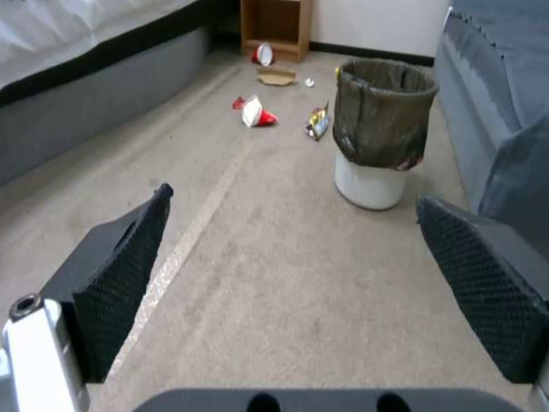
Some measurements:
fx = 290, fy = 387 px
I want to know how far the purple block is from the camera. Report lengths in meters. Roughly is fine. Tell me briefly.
I can't find the purple block in this picture.

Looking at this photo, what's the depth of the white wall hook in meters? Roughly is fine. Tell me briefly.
This photo doesn't show any white wall hook.

